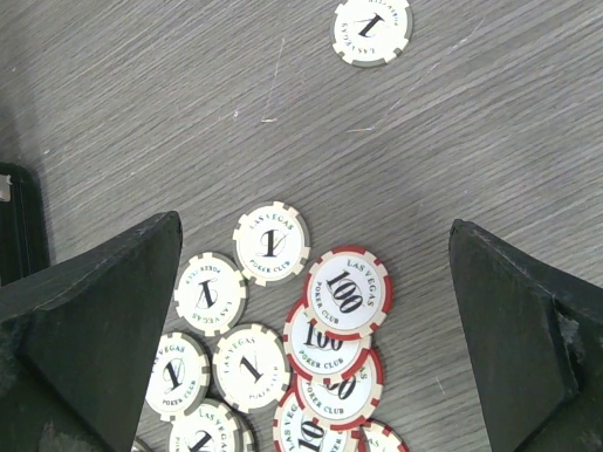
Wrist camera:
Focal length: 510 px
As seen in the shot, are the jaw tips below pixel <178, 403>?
no
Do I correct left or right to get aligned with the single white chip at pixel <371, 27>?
right
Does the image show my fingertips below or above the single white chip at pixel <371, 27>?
below
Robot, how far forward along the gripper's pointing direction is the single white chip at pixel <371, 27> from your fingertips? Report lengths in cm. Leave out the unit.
12.2
